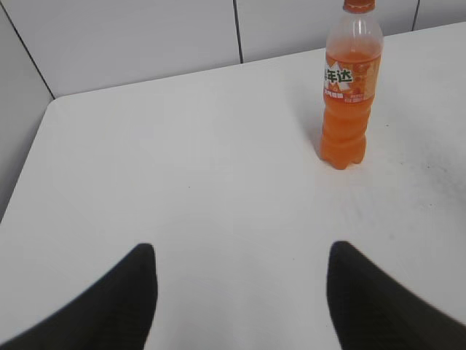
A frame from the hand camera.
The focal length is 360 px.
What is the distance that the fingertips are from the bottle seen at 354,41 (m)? About 0.320 m.
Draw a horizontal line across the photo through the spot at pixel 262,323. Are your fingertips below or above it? Above.
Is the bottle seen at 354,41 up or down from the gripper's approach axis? Up.
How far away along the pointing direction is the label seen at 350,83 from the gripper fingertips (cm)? About 30.1 cm.
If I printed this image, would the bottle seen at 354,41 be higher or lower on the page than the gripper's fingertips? Higher.
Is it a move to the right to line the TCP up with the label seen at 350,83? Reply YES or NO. YES.
